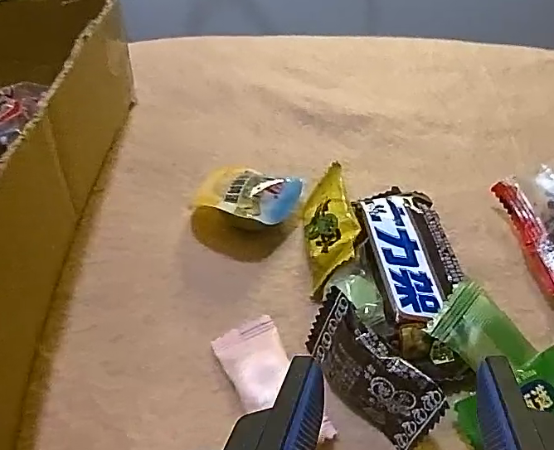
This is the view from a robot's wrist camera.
I'm wondering how far the spot at pixel (433, 67) is from the spot at pixel (540, 151). Measure in inches. Leave out the unit.
3.4

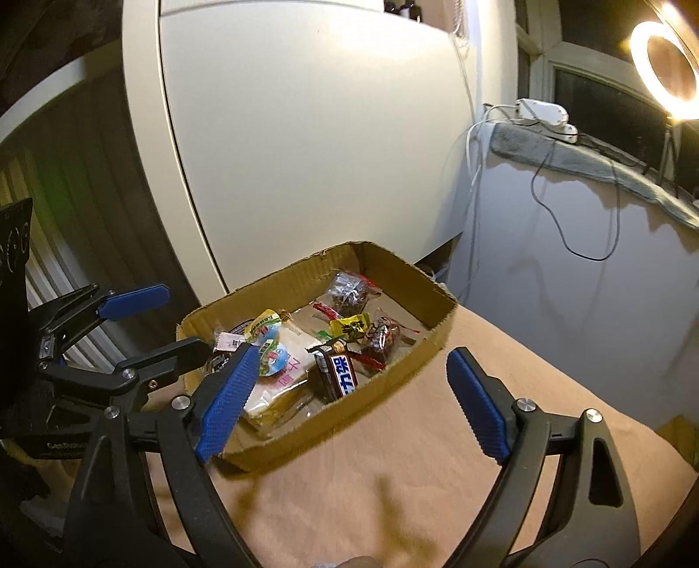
I'm wondering how far the spot at pixel (290, 443) is from the spot at pixel (403, 249). Measure in inches. Leave out the unit.
18.1

